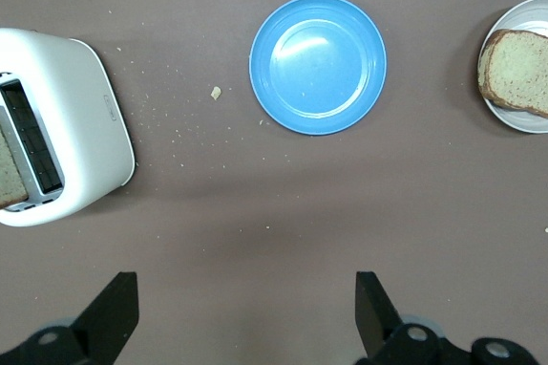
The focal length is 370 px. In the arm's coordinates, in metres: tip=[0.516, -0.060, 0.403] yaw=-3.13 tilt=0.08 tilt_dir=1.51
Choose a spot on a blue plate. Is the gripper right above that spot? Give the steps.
Blue plate: at (318, 58)
Where the gripper would land: (266, 136)
Offset right in the image: about 0.079 m
Offset up in the image: about 0.116 m
Image right, in the arm's axes = (cos(yaw), sin(yaw)) = (cos(-3.13), sin(-3.13)) = (-1.000, -0.012)
Image up, in the arm's axes = (-sin(yaw), cos(yaw)) = (0.012, -1.000)
Move = offset right * image right + offset up * image up = 0.079 * (-1.000, -0.012) + 0.116 * (0.012, -1.000) = (-0.078, -0.117) m
New position = tip + move = (0.516, -0.060) + (-0.078, -0.117) = (0.438, -0.177) m
Distance to move = sqrt((-0.078)^2 + (-0.117)^2) = 0.141 m
Lined up (within 0.02 m)? 0.141 >= 0.02, so no
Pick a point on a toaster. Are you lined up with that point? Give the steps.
Toaster: at (44, 83)
Where the gripper would land: (266, 136)
Offset right in the image: about -0.237 m
Offset up in the image: about 0.088 m
Image right, in the arm's axes = (cos(yaw), sin(yaw)) = (cos(-3.13), sin(-3.13)) = (-1.000, -0.012)
Image up, in the arm's axes = (-sin(yaw), cos(yaw)) = (0.012, -1.000)
Move = offset right * image right + offset up * image up = -0.237 * (-1.000, -0.012) + 0.088 * (0.012, -1.000) = (0.238, -0.085) m
New position = tip + move = (0.516, -0.060) + (0.238, -0.085) = (0.754, -0.145) m
Distance to move = sqrt(0.238^2 + (-0.085)^2) = 0.253 m
Lined up (within 0.02 m)? 0.253 >= 0.02, so no
